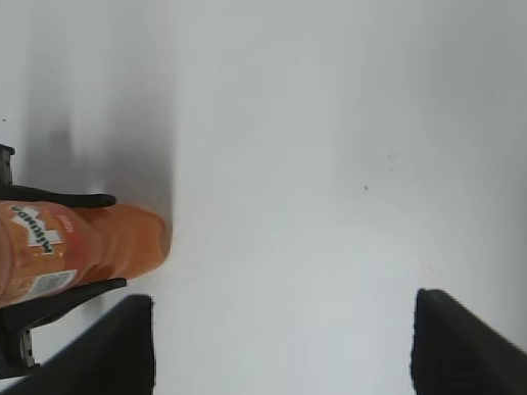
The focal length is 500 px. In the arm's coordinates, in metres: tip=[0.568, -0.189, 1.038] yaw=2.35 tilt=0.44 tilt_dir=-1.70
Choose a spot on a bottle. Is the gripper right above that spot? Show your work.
Bottle: at (25, 250)
Spot straight below the gripper: (377, 231)
Error right in the picture: about -0.164 m
Error up in the picture: about 0.002 m
Picture right, in the arm's axes = (cos(yaw), sin(yaw)) = (cos(2.35), sin(2.35)) = (-0.703, 0.711)
Picture up, in the arm's axes = (-sin(yaw), cos(yaw)) = (-0.711, -0.703)
Move = error right * picture right + error up * picture up = -0.164 * (-0.703, 0.711) + 0.002 * (-0.711, -0.703) = (0.114, -0.118) m
Target = tip + move = (0.568, -0.189) + (0.114, -0.118) = (0.682, -0.307) m
Length of the move = sqrt(0.114^2 + (-0.118)^2) = 0.164 m
Lined up (within 0.02 m)? 0.164 >= 0.02, so no
